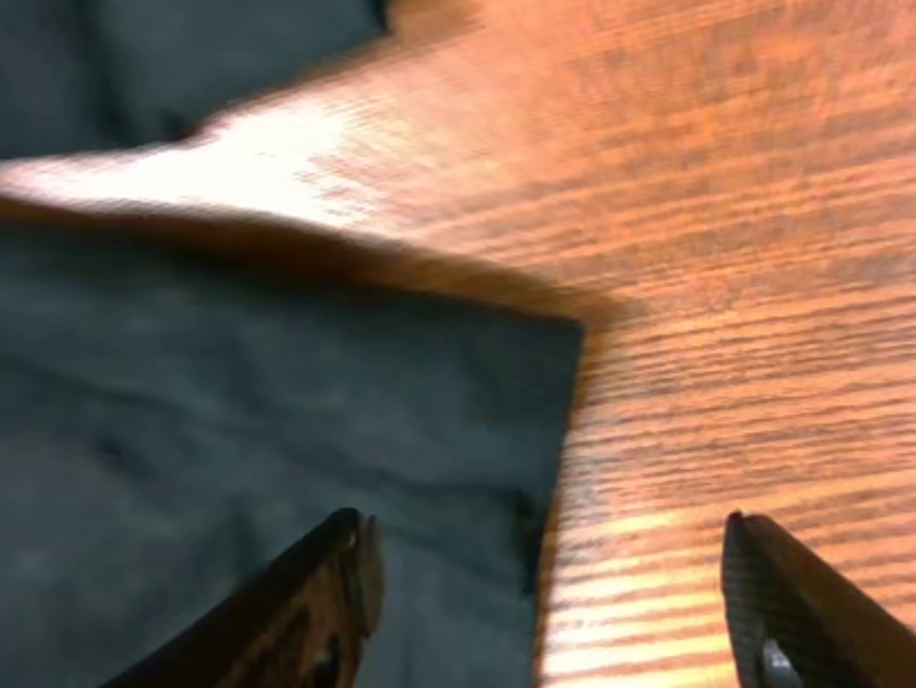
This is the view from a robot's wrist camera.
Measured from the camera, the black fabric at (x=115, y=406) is 14.9 cm away.
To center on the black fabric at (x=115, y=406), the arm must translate left.
